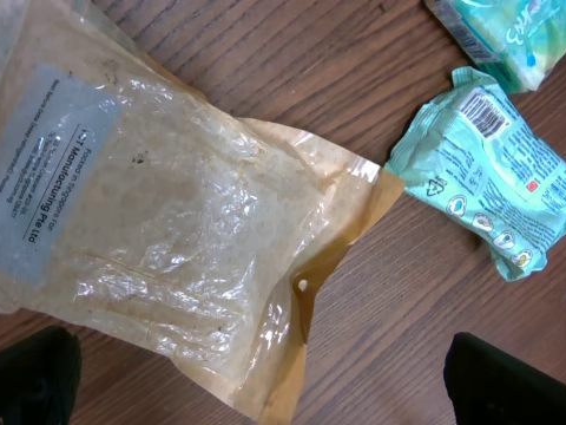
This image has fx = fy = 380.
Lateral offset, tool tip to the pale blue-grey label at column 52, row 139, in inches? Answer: left by 3.0 inches
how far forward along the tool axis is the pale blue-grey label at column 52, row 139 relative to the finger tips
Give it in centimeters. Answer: 6.8 centimeters
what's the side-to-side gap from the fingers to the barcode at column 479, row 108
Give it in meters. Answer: right by 0.116 meters
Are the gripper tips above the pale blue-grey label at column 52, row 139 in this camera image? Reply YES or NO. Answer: NO
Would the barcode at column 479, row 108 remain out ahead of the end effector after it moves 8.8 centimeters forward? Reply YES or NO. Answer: YES
